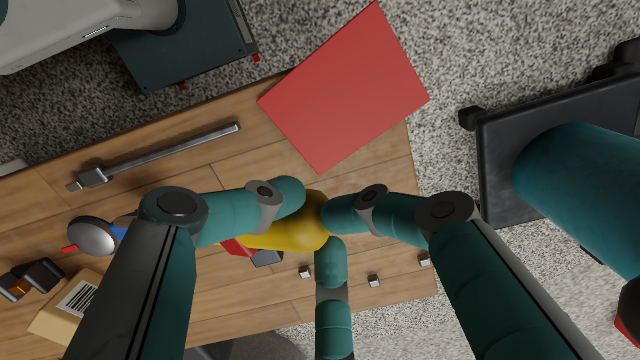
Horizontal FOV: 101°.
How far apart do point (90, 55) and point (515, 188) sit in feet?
7.227

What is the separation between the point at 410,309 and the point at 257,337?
1268 mm

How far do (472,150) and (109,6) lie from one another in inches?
63.72

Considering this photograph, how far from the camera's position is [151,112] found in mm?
1404

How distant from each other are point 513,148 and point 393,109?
102.4 centimetres

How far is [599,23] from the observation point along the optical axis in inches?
47.59

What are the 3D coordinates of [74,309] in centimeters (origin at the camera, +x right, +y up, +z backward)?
(-70.7, -37.3, -76.2)

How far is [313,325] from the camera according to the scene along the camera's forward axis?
2.252 metres

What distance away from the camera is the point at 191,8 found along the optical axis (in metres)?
0.932

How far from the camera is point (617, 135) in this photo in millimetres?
1053

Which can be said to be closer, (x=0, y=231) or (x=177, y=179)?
(x=177, y=179)

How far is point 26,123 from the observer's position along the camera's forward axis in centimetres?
143.3

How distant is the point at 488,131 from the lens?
124.3 cm

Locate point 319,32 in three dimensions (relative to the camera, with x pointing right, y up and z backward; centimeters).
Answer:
(-0.2, 68.4, -122.8)

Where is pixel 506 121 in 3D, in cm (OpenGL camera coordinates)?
(86.0, 27.0, -122.0)

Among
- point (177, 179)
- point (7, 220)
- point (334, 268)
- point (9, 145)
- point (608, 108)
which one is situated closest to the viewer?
point (334, 268)

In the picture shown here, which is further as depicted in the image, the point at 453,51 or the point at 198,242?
the point at 453,51

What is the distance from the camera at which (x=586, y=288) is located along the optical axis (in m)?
2.031

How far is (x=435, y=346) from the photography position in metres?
2.391

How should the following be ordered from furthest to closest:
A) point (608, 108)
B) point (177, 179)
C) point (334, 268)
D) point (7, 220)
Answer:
point (608, 108), point (7, 220), point (177, 179), point (334, 268)

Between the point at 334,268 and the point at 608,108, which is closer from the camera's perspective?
the point at 334,268

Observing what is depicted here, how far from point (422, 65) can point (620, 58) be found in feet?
2.957

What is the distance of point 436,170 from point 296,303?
1106mm
